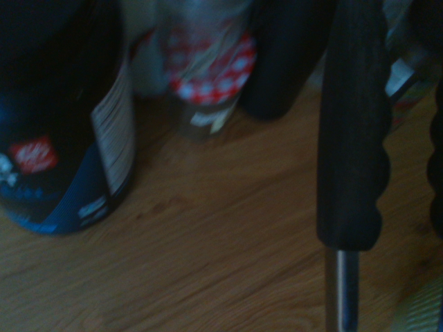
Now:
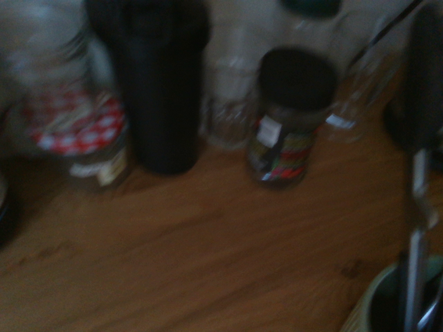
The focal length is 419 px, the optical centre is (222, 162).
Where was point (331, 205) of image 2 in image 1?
[407, 165]
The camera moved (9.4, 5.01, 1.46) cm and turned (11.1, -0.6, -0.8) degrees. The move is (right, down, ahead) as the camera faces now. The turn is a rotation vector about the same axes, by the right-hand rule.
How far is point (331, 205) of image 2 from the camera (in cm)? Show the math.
Match in image 1: (407, 165)
Lens distortion: small
With the camera's turn undone = (407, 165) rotated by (-11.1, 0.6, 0.8) degrees = (416, 250)
Disparity in x = 416 − 331 = 85 px
Pixels from centre = 416 − 222 = 194 px
Depth = (focal length × move right − pixels from centre × move ahead) ÷ disparity = (419 × 9.4 − 194 × 1.46) ÷ 85 = (3938.6 − 283.24) ÷ 85 = 3655.36 ÷ 85 = 43.0 cm
